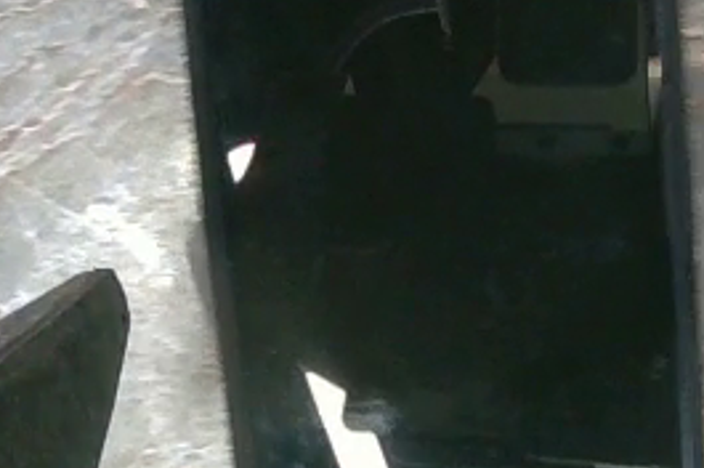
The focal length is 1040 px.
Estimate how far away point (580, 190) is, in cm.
15.7
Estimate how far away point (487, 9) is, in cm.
15.5
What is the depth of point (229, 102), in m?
0.160
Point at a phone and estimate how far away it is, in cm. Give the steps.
Pixel: (431, 30)
Endpoints: (220, 332), (691, 293)
Size in pixels = sqrt((691 - 220)^2 + (332 - 293)^2) = 473 px
Physical size: about 7.4 cm
Depth = focal length * physical size / size in pixels = 1040 * 7.4 / 473 = 16.3 cm
